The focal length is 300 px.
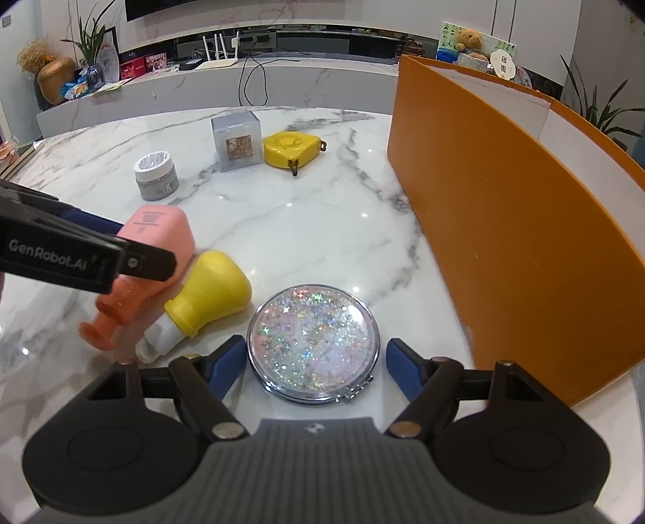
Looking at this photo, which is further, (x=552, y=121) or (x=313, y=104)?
(x=313, y=104)

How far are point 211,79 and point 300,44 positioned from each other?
0.485 meters

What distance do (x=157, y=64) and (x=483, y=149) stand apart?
6.335 feet

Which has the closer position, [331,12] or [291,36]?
[331,12]

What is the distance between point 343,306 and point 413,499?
12.9cm

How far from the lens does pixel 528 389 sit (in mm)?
67

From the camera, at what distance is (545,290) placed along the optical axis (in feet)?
0.324

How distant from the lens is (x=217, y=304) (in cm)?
14.9

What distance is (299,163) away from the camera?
0.275m

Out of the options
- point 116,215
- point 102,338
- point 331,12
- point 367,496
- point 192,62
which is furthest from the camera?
point 192,62

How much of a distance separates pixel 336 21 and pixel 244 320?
1506 millimetres

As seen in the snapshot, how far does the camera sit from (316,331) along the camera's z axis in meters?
0.155

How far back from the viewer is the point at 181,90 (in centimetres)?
118.1

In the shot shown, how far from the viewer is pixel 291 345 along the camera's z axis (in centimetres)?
15.0

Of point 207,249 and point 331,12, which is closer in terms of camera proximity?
point 207,249

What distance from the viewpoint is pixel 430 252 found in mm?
213

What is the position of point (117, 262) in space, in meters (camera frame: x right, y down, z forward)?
(-0.085, -0.004, 0.109)

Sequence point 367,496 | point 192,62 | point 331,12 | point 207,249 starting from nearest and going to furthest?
1. point 367,496
2. point 207,249
3. point 331,12
4. point 192,62

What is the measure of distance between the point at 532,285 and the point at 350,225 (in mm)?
146

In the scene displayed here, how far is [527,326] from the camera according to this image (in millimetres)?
110

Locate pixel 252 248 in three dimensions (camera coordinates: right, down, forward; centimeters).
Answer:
(-4.6, -1.7, 21.1)

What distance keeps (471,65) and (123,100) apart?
1.773 meters

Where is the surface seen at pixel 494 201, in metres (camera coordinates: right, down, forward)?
(0.089, -0.036, 0.131)
